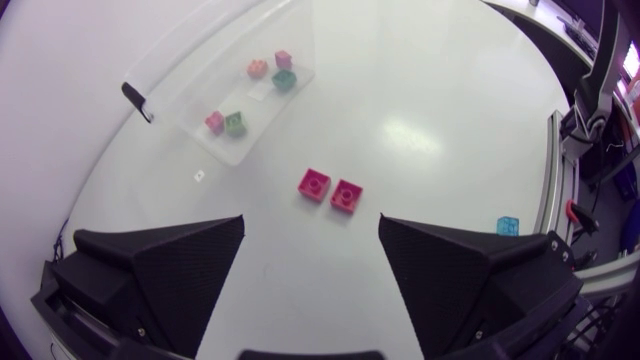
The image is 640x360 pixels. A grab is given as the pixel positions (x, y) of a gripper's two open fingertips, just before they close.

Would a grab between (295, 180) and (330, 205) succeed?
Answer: No

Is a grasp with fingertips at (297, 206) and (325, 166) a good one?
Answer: Yes

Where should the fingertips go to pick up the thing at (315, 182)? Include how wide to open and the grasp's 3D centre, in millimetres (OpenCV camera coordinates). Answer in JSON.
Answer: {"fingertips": [[302, 210], [327, 166]], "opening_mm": 70, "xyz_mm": [6, 33, 299]}

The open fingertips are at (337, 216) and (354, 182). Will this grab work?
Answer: Yes

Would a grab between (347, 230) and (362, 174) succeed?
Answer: Yes

